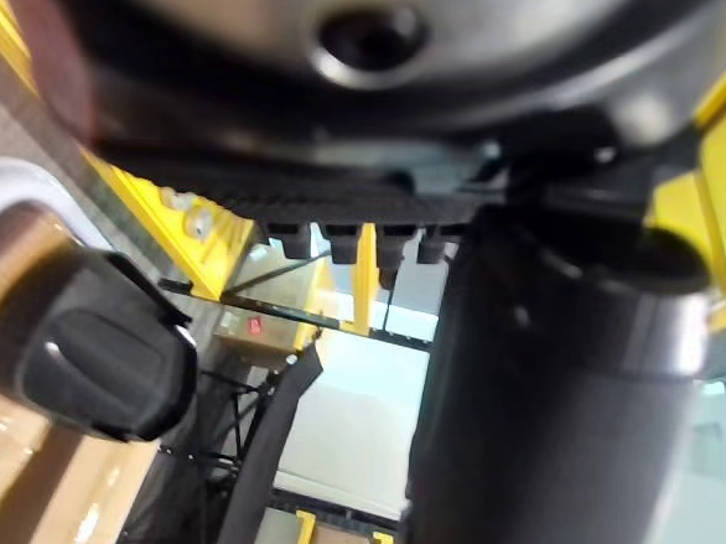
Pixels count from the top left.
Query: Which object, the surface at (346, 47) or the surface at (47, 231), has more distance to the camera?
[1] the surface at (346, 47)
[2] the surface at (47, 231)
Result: 2
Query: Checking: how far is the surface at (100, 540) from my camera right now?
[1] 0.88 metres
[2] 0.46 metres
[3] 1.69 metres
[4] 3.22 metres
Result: 2
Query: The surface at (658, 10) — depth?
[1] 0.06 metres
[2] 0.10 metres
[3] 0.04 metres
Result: 3
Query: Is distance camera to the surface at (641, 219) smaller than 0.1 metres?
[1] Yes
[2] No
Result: 1
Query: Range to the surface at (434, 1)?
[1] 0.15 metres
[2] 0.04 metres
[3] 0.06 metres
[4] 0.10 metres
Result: 2
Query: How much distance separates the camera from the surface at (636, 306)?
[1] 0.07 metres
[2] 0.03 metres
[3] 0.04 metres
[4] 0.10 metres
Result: 3
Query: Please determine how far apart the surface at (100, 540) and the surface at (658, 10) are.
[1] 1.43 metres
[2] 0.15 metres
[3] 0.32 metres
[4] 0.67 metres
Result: 4
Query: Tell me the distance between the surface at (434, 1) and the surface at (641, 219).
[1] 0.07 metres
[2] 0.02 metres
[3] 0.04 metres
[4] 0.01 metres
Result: 3
